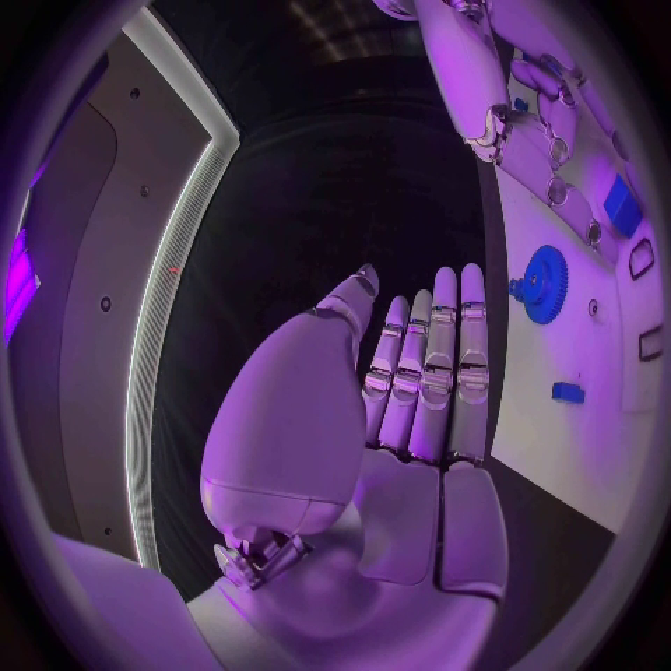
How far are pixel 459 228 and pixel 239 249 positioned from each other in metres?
0.888

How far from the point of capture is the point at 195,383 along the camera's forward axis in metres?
0.715

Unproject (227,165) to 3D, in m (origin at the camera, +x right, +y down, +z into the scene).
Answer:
(-0.819, -1.010, 1.049)

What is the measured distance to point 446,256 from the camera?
0.543 meters

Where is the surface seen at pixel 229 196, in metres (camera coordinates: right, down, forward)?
(-0.649, -0.674, 0.919)

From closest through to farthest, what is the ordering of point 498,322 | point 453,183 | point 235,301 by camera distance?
point 498,322, point 453,183, point 235,301

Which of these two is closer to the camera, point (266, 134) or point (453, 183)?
point (453, 183)

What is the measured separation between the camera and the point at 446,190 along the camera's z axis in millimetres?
539

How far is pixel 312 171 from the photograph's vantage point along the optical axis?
725 millimetres

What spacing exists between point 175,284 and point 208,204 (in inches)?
18.98

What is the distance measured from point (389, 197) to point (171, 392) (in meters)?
1.247

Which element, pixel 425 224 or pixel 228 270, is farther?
pixel 228 270

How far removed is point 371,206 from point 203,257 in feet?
2.975

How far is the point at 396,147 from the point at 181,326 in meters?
1.255

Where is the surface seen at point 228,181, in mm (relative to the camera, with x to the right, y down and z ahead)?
(-726, -825, 980)

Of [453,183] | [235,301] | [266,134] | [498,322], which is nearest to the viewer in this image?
[498,322]

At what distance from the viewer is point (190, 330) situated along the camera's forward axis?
0.793 m

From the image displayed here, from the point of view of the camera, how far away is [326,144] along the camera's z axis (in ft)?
2.423

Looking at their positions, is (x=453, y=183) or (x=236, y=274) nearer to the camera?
(x=453, y=183)

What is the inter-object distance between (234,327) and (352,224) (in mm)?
541

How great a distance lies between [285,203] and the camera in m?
0.734

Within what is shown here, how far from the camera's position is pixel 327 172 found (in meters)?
0.695

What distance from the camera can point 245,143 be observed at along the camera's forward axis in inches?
40.94
